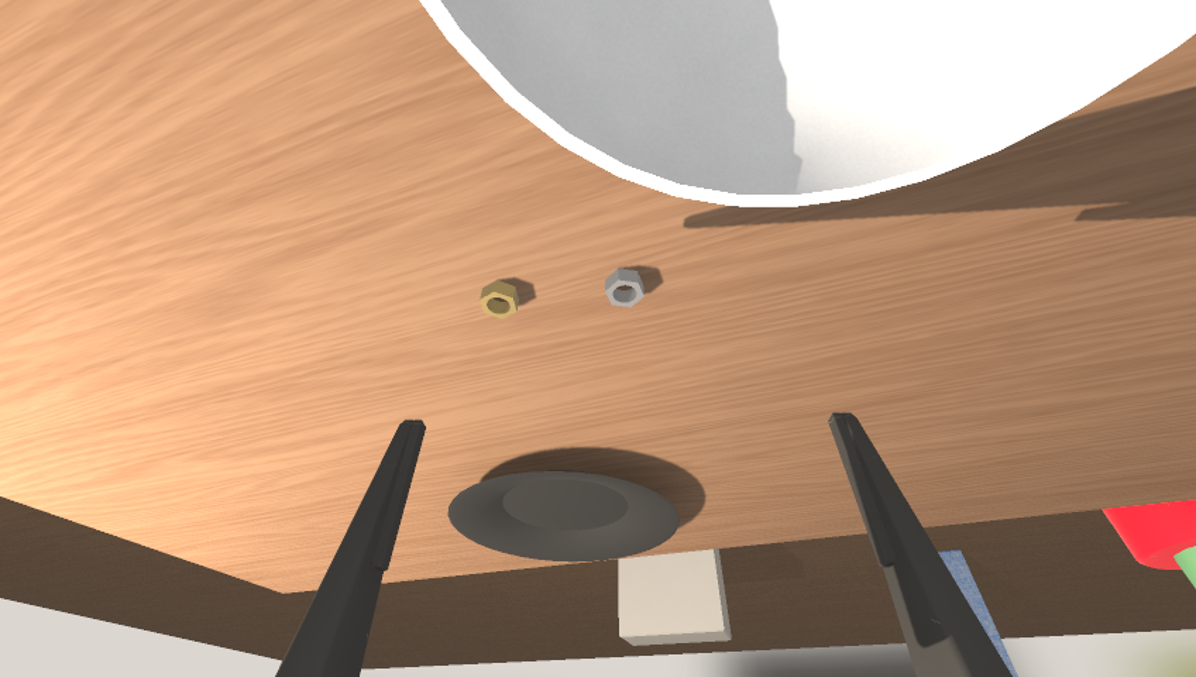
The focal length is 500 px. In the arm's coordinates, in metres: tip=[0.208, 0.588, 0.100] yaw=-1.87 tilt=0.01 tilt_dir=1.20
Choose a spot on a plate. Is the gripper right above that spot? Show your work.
Plate: pixel (563, 516)
Where the gripper would land: (620, 254)
Error right in the picture ≈ -0.040 m
Error up in the picture ≈ -0.230 m
Picture right, in the arm's axes = (cos(yaw), sin(yaw)) = (cos(-1.87), sin(-1.87)) = (-0.295, -0.956)
Picture up, in the arm's axes = (-sin(yaw), cos(yaw)) = (0.956, -0.295)
Move = error right × picture right + error up × picture up = -0.040 × (-0.295, -0.956) + (-0.230) × (0.956, -0.295) = (-0.208, 0.106) m
Target = tip + move = (0.208, 0.588) + (-0.208, 0.106) = (0.000, 0.694) m
Distance to move = √((-0.208)² + 0.106²) = 0.233 m
Lined up (within 0.02 m)? 0.233 ≥ 0.02, so no
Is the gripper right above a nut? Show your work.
Nut: pixel (624, 295)
Where the gripper would land: (620, 254)
Error right in the picture ≈ 0.001 m
Error up in the picture ≈ -0.018 m
Picture right, in the arm's axes = (cos(yaw), sin(yaw)) = (cos(-1.87), sin(-1.87)) = (-0.295, -0.956)
Picture up, in the arm's axes = (-sin(yaw), cos(yaw)) = (0.956, -0.295)
Move = error right × picture right + error up × picture up = 0.001 × (-0.295, -0.956) + (-0.018) × (0.956, -0.295) = (-0.018, 0.004) m
Target = tip + move = (0.208, 0.588) + (-0.018, 0.004) = (0.190, 0.592) m
Distance to move = √((-0.018)² + 0.004²) = 0.018 m
Lined up (within 0.02 m)? 0.018 < 0.02, so yes
